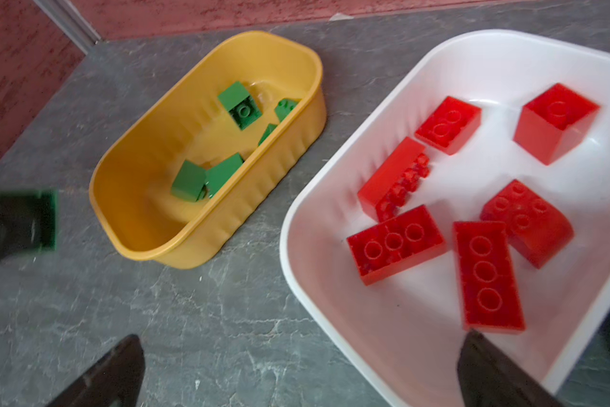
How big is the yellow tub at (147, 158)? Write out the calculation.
True span ≈ 24.4 cm
Edge pixels: (118, 251), (300, 45)
Span in the image = √((300 - 118)² + (251 - 45)²) = 275 px
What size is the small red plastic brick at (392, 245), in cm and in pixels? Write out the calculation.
True span ≈ 6.3 cm
Edge pixels: (355, 261), (437, 227)
Span in the image = √((437 - 355)² + (261 - 227)²) = 89 px
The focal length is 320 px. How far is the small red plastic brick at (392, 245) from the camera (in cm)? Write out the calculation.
Distance = focal length × true span / span in the image = 320 × 6.3 / 89 = 22.7 cm
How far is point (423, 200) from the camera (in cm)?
26.6
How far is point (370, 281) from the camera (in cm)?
23.7
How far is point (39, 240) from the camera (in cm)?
16.5
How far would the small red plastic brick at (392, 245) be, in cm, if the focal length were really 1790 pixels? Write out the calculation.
Distance = focal length × true span / span in the image = 1790 × 6.3 / 89 = 126.7 cm
